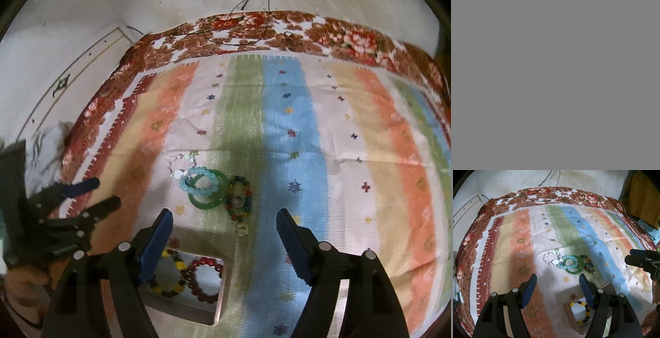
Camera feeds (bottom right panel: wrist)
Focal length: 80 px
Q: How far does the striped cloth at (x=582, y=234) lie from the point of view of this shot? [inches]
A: It's 14.6 in away.
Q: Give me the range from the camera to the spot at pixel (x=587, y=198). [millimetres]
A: I'd estimate 692 mm.
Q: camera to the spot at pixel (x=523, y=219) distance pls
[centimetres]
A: It's about 39.4 cm away.
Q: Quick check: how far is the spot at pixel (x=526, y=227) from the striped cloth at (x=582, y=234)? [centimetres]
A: Around 28.2 cm, point to point.
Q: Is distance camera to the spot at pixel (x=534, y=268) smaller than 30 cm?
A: Yes.
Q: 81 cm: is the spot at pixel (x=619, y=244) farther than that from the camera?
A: No.
